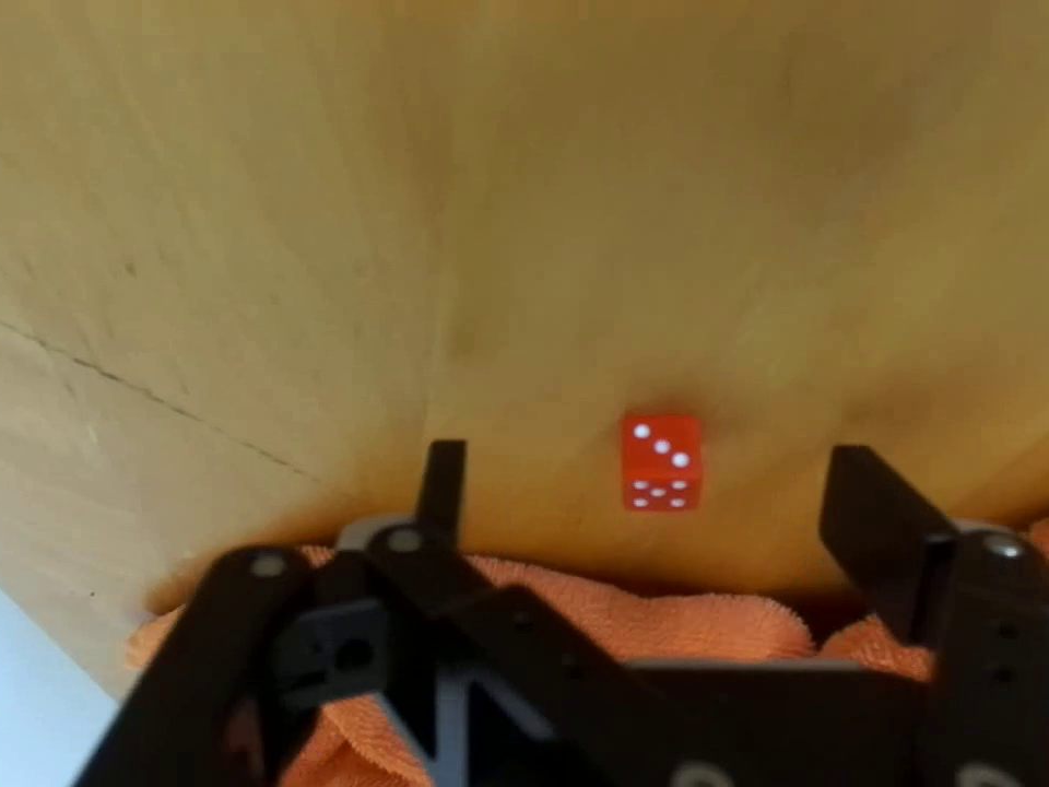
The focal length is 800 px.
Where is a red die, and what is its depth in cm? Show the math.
Location: (662, 462)
Edges: (621, 462), (703, 462)
Span in pixels = 703 − 621 = 82 px
True span ≈ 1.7 cm
Distance = focal length × true span / span in pixels = 800 × 1.7 / 82 = 16.6 cm
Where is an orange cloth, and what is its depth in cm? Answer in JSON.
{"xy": [668, 623], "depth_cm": 22.0}
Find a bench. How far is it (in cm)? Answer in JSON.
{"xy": [230, 164], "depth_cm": 12.3}
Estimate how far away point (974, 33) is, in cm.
9.8
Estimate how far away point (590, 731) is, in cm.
7.4
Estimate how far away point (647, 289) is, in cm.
13.8
